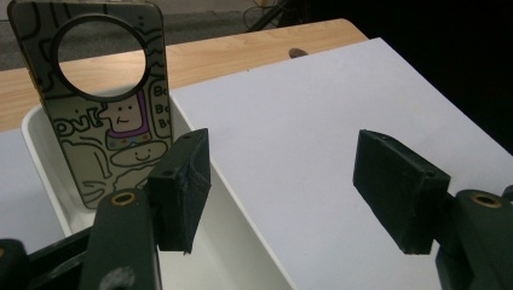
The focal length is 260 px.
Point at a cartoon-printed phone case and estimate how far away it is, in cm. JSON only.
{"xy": [113, 129], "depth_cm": 19.4}
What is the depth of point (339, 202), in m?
0.327
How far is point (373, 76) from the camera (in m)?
0.511
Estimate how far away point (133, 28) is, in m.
0.165
